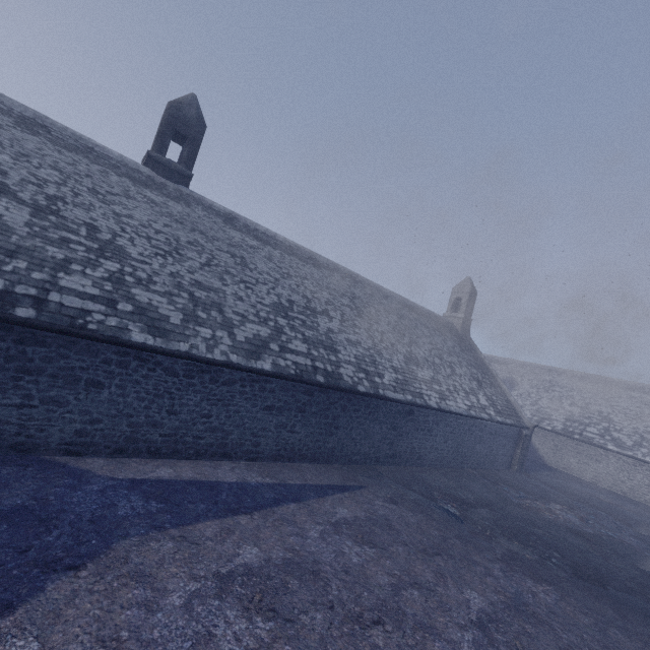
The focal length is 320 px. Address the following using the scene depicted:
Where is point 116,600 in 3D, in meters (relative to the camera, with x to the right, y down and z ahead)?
(-2.81, 3.71, 4.38)

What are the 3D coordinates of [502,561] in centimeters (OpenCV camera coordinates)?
(467, 622, 856)

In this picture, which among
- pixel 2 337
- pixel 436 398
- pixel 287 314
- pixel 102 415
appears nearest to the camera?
pixel 2 337

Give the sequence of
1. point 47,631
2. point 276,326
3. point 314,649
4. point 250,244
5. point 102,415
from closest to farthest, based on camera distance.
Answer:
1. point 47,631
2. point 314,649
3. point 102,415
4. point 276,326
5. point 250,244

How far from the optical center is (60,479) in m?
6.58

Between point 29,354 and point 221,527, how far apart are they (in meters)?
5.46

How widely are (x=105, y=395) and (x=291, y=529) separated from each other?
539 cm

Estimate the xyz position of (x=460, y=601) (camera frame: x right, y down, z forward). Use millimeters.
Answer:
(2684, 5479, 6434)

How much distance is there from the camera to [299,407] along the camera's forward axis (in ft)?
36.3

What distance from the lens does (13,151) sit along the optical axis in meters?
9.60

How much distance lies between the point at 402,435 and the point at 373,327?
5.37 m

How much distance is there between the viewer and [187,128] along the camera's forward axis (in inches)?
553

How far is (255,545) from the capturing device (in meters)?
6.31

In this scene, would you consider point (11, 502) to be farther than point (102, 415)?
No

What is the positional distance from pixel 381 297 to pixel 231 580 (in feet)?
56.3

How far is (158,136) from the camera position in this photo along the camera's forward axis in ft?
44.2

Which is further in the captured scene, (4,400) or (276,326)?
(276,326)

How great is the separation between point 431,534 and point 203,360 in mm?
7829

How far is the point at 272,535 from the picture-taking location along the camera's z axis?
6.79m

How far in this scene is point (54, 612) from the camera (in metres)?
3.99

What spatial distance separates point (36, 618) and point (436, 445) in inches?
597

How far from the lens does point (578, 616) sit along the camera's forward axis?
707 cm

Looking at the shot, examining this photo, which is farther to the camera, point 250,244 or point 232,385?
point 250,244
